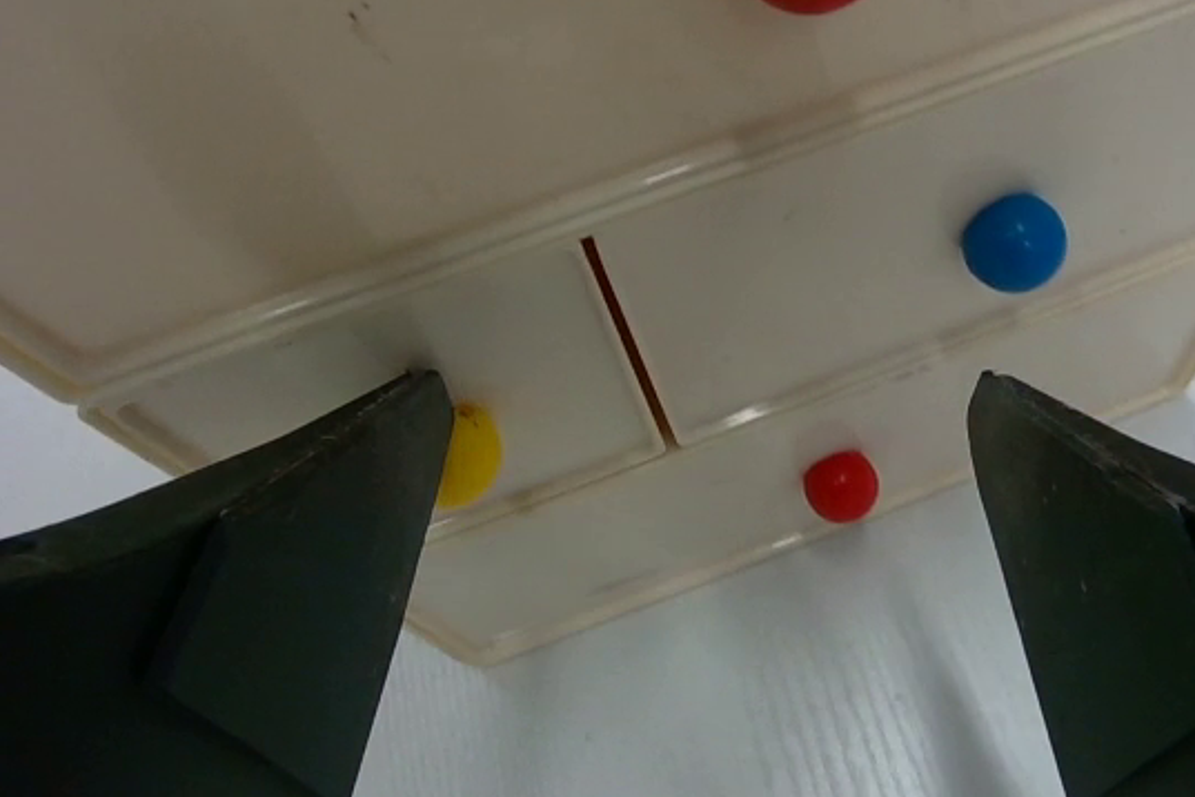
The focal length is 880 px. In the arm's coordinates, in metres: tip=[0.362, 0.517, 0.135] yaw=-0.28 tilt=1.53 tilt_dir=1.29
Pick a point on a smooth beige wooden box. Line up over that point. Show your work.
Smooth beige wooden box: at (446, 30)
Going straight down, the gripper lands at: (758, 617)
Gap right in the picture ≈ -0.020 m
Gap up in the picture ≈ 0.007 m
Picture right, in the arm's axes = (cos(yaw), sin(yaw)) = (cos(-0.28), sin(-0.28)) = (0.961, -0.276)
Picture up, in the arm's axes = (-sin(yaw), cos(yaw)) = (0.276, 0.961)
Move = gap right × picture right + gap up × picture up = -0.020 × (0.961, -0.276) + 0.007 × (0.276, 0.961) = (-0.017, 0.012) m
Goal = tip + move = (0.362, 0.517) + (-0.017, 0.012) = (0.345, 0.529) m
Length of the move = √((-0.017)² + 0.012²) = 0.021 m
Lined up before moving (within 0.02 m)? 0.021 ≥ 0.02, so no
